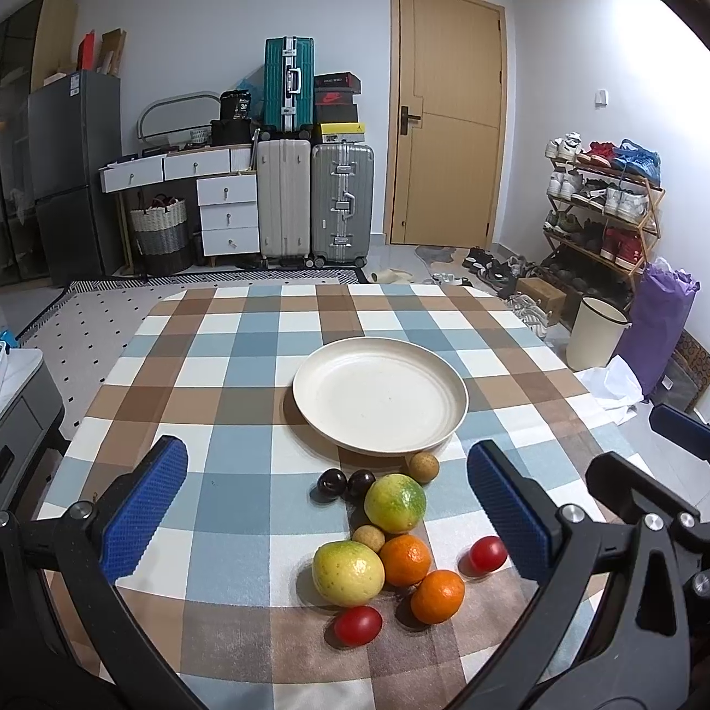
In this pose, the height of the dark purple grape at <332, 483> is 24 mm.
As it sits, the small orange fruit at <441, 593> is 38 mm tall.
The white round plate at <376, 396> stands 19 mm high.
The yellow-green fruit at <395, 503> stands 47 mm high.
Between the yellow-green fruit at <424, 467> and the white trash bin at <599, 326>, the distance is 1231 mm.
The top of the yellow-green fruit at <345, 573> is 47 mm above the table.
